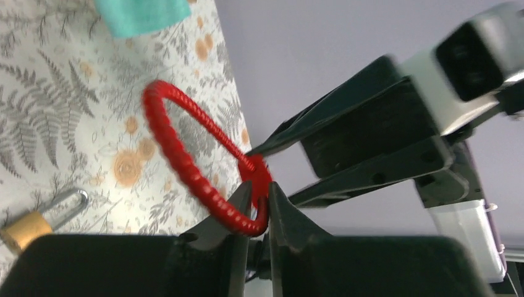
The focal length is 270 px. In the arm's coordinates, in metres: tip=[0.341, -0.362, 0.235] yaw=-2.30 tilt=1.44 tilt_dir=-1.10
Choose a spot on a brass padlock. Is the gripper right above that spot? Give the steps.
Brass padlock: pixel (31, 227)
Spot straight below the gripper: (14, 200)
Offset right in the image ≈ 0.011 m
Offset up in the image ≈ -0.021 m
Image right, in the arm's axes = (cos(yaw), sin(yaw)) = (cos(-2.30), sin(-2.30)) = (-0.666, -0.746)
Image up, in the arm's axes = (-sin(yaw), cos(yaw)) = (0.746, -0.666)
Move = offset right × image right + offset up × image up = 0.011 × (-0.666, -0.746) + (-0.021) × (0.746, -0.666) = (-0.023, 0.006) m
Goal = tip + move = (0.341, -0.362) + (-0.023, 0.006) = (0.318, -0.356) m
Distance to move = √((-0.023)² + 0.006²) = 0.024 m
Lined up (within 0.02 m)? 0.024 ≥ 0.02, so no
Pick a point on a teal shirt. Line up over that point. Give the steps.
Teal shirt: pixel (133, 18)
Spot straight below the gripper: (14, 200)
Offset right in the image ≈ 0.023 m
Offset up in the image ≈ 0.189 m
Image right, in the arm's axes = (cos(yaw), sin(yaw)) = (cos(-2.30), sin(-2.30)) = (-0.666, -0.746)
Image up, in the arm's axes = (-sin(yaw), cos(yaw)) = (0.746, -0.666)
Move = offset right × image right + offset up × image up = 0.023 × (-0.666, -0.746) + 0.189 × (0.746, -0.666) = (0.126, -0.143) m
Goal = tip + move = (0.341, -0.362) + (0.126, -0.143) = (0.467, -0.505) m
Distance to move = √(0.126² + (-0.143)²) = 0.191 m
Lined up to begin with (within 0.02 m)? 0.191 ≥ 0.02, so no
